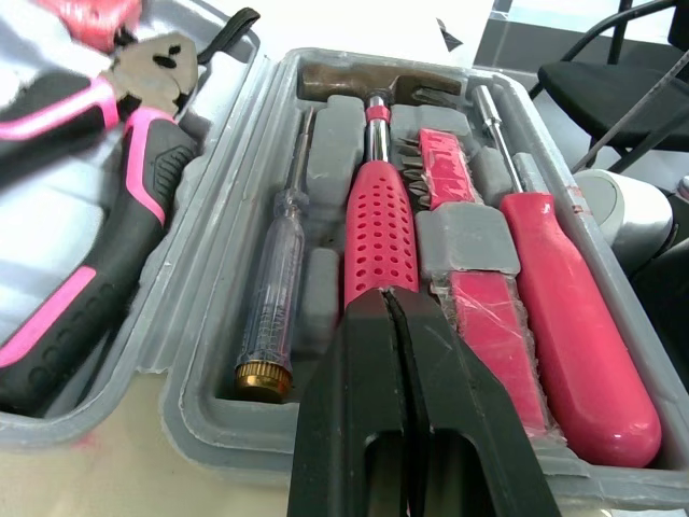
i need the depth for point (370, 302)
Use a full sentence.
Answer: Measured from the camera, point (370, 302) is 8.9 cm away.
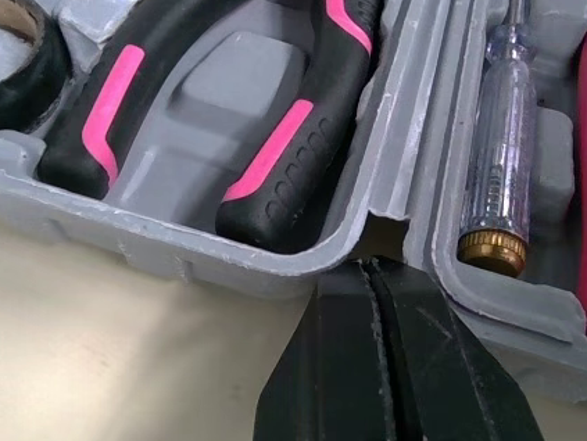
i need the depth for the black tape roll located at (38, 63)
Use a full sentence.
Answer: Measured from the camera, the black tape roll located at (38, 63) is 11.3 cm away.
